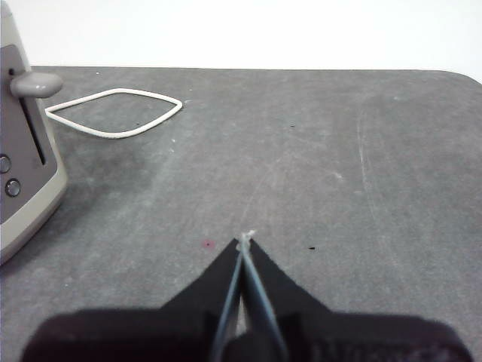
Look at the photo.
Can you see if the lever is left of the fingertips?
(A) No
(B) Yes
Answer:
(B) Yes
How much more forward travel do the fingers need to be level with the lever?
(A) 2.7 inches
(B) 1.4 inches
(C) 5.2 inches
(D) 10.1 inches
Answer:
(C) 5.2 inches
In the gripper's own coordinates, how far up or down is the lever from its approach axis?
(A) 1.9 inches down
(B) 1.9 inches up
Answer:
(B) 1.9 inches up
